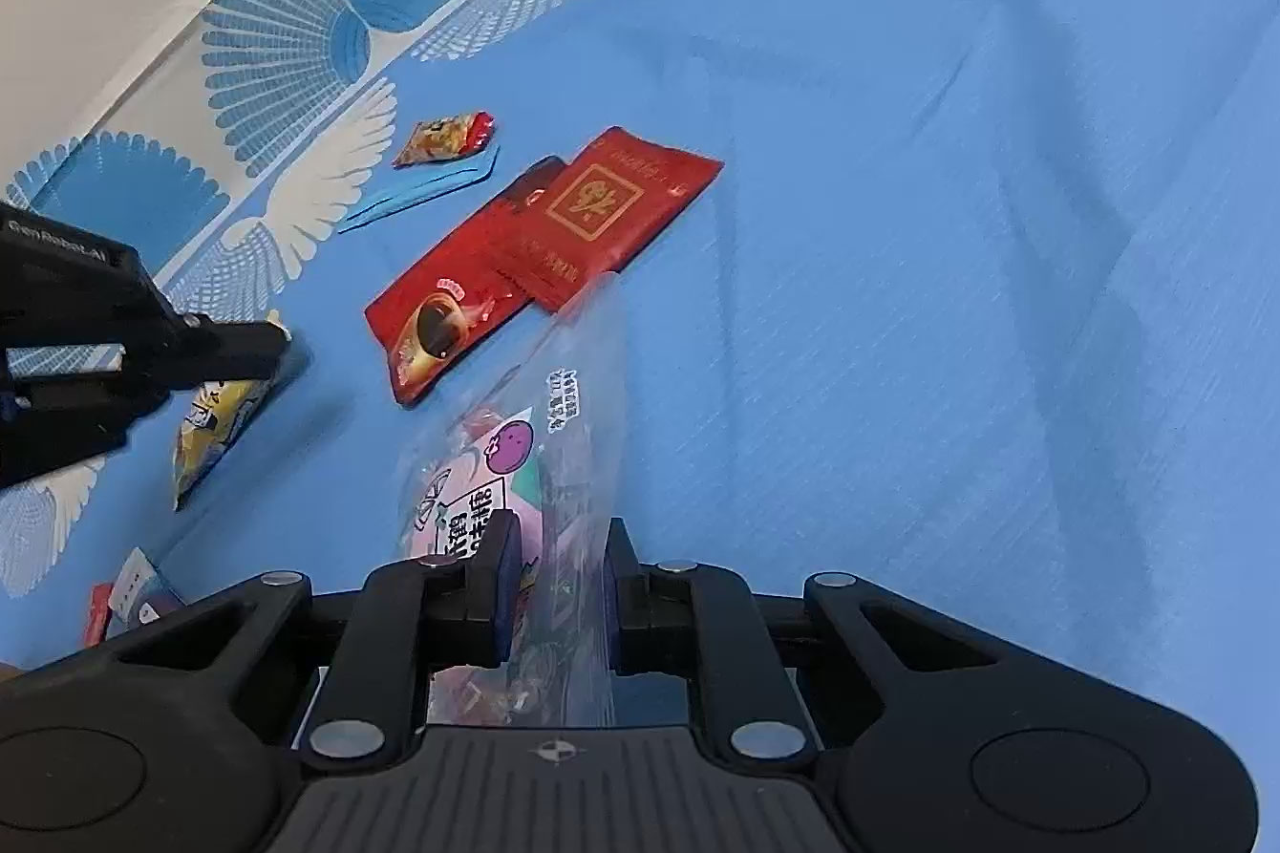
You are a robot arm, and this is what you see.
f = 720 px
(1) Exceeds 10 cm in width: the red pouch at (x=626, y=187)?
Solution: No
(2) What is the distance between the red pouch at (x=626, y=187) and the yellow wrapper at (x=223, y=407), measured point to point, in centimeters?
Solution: 22.0 cm
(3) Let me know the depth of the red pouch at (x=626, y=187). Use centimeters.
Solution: 25.2 cm
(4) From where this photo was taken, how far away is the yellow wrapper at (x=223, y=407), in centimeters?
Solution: 32.4 cm
